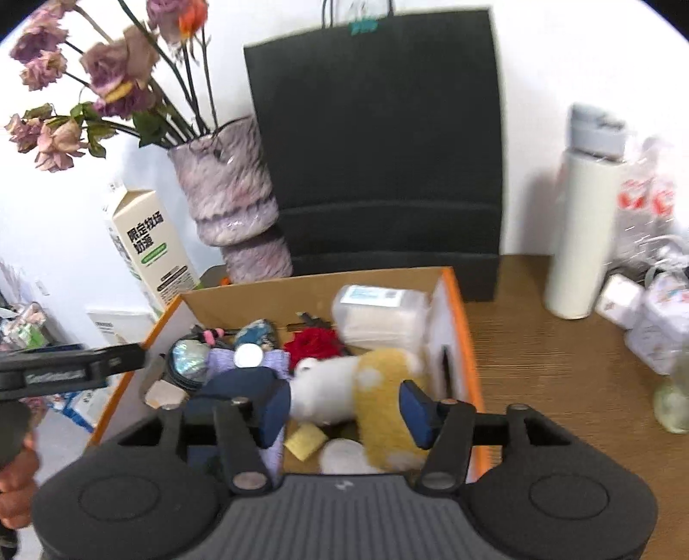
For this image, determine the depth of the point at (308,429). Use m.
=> 0.276 m
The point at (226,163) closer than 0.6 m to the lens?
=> yes
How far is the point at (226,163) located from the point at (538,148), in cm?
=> 39.1 cm
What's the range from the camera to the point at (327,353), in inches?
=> 12.1 in
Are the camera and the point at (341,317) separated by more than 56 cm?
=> no
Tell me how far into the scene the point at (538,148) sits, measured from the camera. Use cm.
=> 32.3 cm
